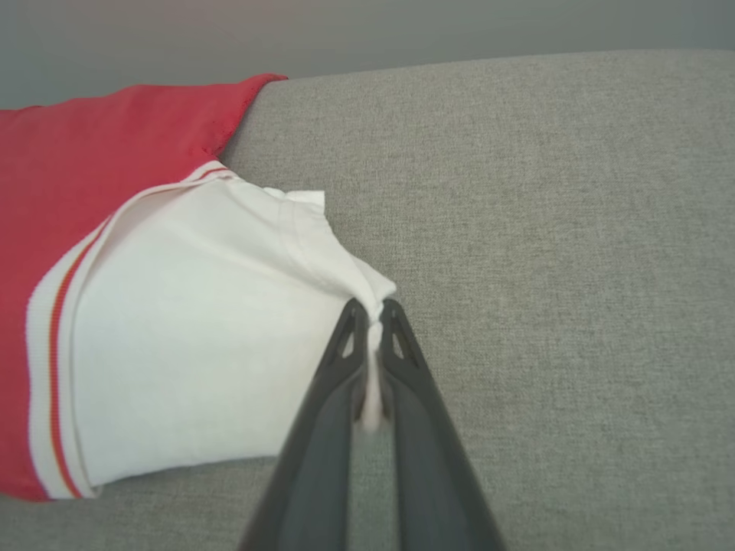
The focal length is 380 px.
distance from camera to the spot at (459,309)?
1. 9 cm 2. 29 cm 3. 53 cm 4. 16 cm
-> 4
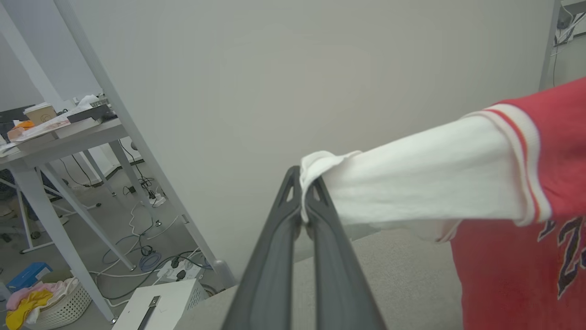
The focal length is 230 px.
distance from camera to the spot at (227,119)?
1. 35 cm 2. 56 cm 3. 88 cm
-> 2
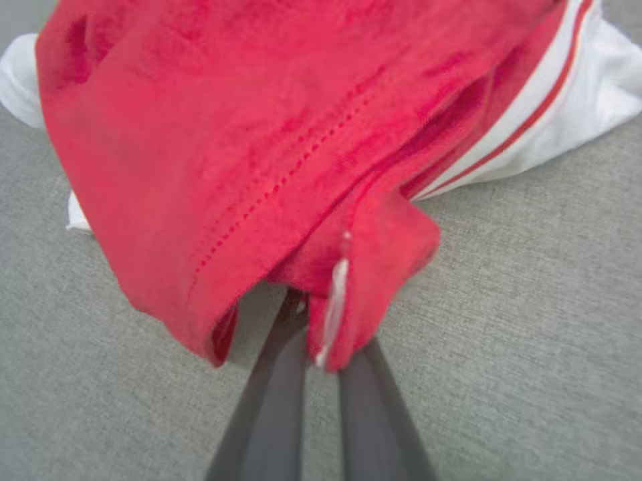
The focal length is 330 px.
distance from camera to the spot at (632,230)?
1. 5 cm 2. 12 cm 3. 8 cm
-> 2
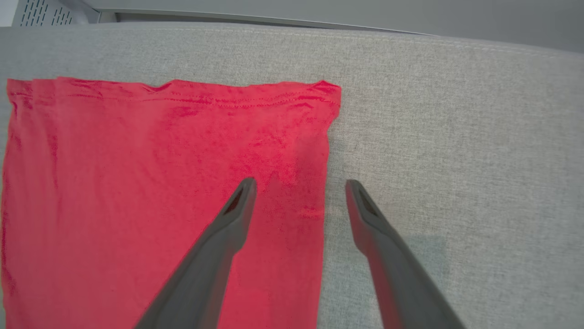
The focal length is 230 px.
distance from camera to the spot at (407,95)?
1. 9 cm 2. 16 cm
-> 2
